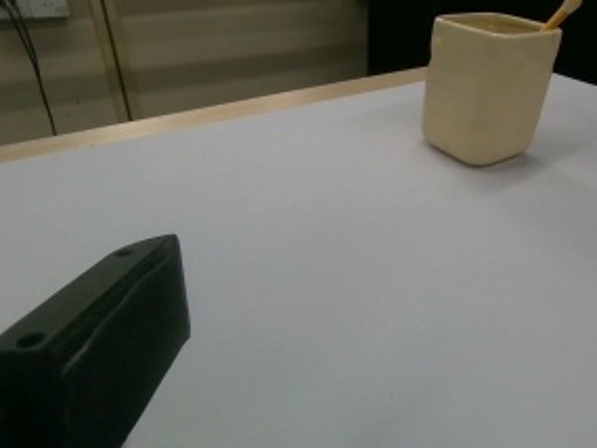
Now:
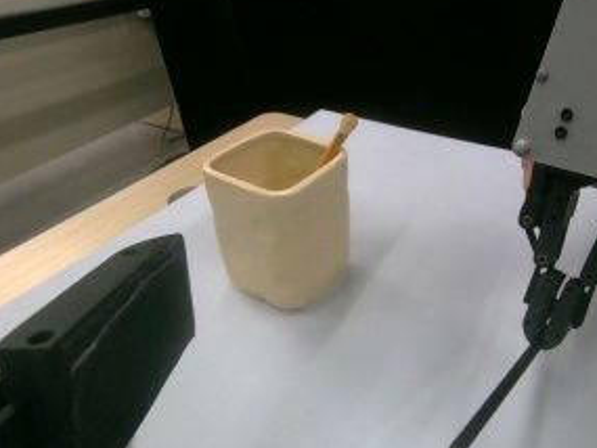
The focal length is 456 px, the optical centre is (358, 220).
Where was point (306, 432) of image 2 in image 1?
[473, 232]
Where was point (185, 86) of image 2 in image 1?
[378, 56]
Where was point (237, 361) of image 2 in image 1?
[420, 181]
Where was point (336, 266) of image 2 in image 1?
[519, 142]
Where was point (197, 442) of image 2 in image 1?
[382, 213]
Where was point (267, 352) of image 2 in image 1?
[445, 184]
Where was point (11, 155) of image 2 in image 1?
[227, 88]
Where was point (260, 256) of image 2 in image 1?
[462, 101]
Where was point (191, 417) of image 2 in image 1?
[378, 200]
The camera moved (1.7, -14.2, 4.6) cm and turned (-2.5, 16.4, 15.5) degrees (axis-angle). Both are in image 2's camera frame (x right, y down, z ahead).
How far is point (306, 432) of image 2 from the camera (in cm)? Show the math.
Same point in image 1: (473, 232)
Lens distortion: small
Corrected for the turn = (473, 232) rotated by (2.5, -16.4, -15.5) degrees = (338, 199)
Disparity in y = 199 - 432 = -233 px
Pixels from centre = 199 - 220 = -21 px
Depth = (focal length * move down - pixels from centre * move ahead) / disparity = (456 * (-14.2) - (-21) * 4.6) / (-233) = (-6475.2 - (-96.6)) / (-233) = -6378.6 / (-233) = 27.4 cm
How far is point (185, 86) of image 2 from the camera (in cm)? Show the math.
Same point in image 1: (378, 56)
Lens distortion: small
Corrected for the turn = (378, 56) rotated by (2.5, -16.4, -15.5) degrees = (195, 44)
Disparity in y = 44 - 86 = -42 px
Pixels from centre = 44 - 220 = -176 px
Depth = (focal length * move down - pixels from centre * move ahead) / disparity = (456 * (-14.2) - (-176) * 4.6) / (-42) = (-6475.2 - (-809.6)) / (-42) = -5665.6 / (-42) = 134.9 cm
